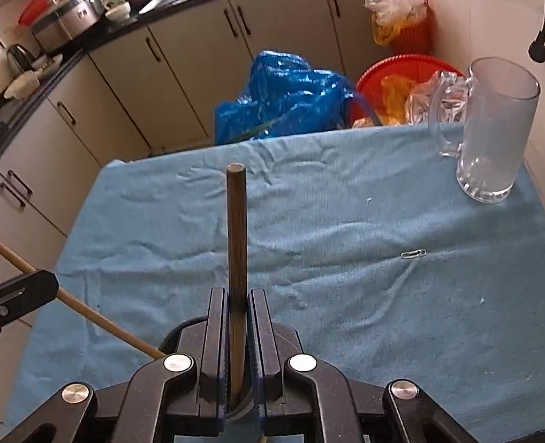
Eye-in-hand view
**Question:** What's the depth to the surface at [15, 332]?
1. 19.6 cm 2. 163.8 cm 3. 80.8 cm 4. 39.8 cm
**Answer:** 3

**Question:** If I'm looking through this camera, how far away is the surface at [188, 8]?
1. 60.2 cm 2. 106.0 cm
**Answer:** 2

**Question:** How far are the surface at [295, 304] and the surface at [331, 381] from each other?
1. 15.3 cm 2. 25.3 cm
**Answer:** 2

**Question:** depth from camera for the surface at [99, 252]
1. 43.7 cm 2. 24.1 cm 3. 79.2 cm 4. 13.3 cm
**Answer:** 1

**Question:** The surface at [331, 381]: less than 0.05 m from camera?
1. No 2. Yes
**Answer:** 1

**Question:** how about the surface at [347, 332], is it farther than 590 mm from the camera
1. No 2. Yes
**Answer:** 1

